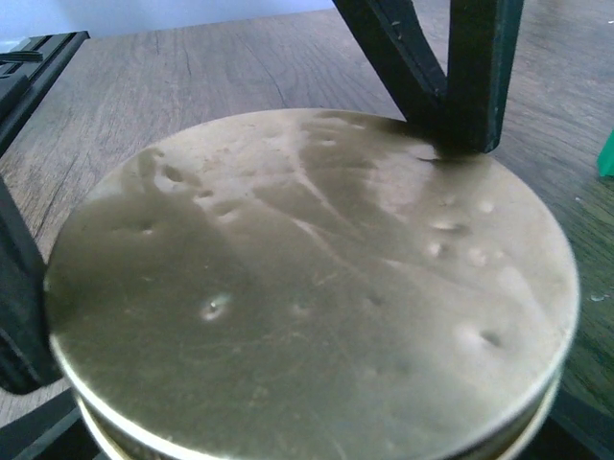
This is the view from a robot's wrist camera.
(1) Distance from camera: which is greater, the spot at pixel (x=389, y=122) or the round gold-lidded tin near (x=307, y=287)?
Solution: The spot at pixel (x=389, y=122)
(2) What distance is there between the spot at pixel (x=112, y=14) and the round gold-lidded tin near (x=307, y=287)?
Solution: 586 mm
(3) Depth-wise, how much farther is the spot at pixel (x=112, y=14) than the spot at pixel (x=557, y=23)?
Solution: 109 mm
(4) Distance from camera to the spot at pixel (x=214, y=127): does it exceed 200 mm?
Solution: No
(5) How far is the spot at pixel (x=33, y=341) from where the picture was taken?
Solution: 47 mm
(6) Estimate how far from the lens the spot at pixel (x=517, y=92) is.
Solution: 257 mm
